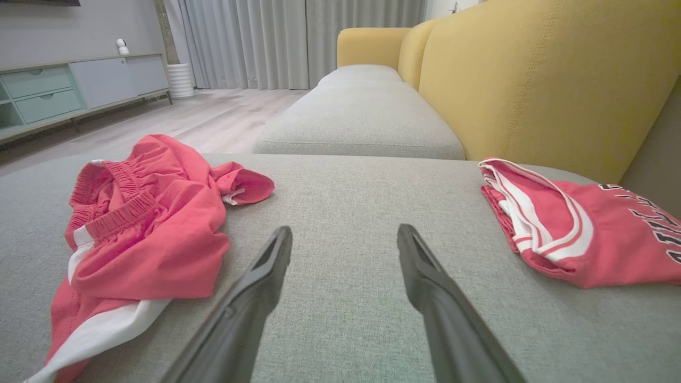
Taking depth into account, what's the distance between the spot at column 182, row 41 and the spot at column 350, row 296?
171.8 inches.

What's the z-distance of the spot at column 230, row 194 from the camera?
11.2 inches.

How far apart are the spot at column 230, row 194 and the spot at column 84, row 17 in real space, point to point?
125.6 inches.

